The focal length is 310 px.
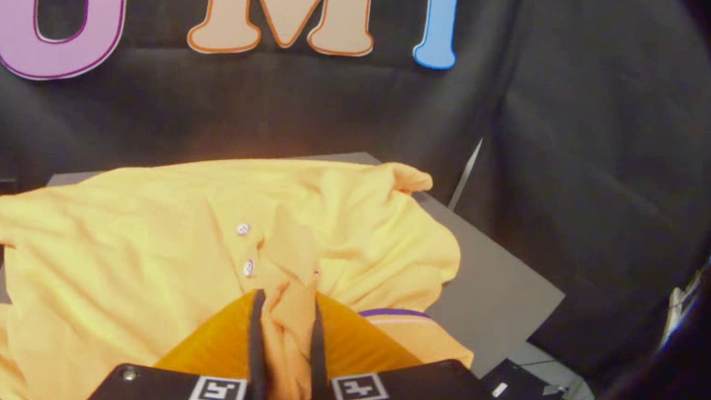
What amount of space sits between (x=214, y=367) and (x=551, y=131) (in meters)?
0.966

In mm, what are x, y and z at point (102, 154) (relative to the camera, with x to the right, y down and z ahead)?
(-419, -82, 382)

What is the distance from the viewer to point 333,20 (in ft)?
1.457

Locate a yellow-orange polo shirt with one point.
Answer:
(133,267)

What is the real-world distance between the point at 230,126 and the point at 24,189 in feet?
1.455

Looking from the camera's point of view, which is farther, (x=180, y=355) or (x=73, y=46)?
(x=73, y=46)

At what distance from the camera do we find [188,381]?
0.056m

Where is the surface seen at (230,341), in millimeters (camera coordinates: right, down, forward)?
(-39, 56, 88)

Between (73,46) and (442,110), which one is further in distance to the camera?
(442,110)

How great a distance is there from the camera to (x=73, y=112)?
314 millimetres

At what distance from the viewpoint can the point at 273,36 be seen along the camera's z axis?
416 millimetres

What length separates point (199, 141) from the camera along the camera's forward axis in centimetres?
47.1

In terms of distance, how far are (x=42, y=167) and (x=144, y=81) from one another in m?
0.270

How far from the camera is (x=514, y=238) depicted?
94.6 cm

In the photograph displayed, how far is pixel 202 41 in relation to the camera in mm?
364

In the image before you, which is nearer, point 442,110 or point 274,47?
point 274,47

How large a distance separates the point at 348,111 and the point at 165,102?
348 millimetres

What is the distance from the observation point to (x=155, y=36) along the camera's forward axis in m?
0.320
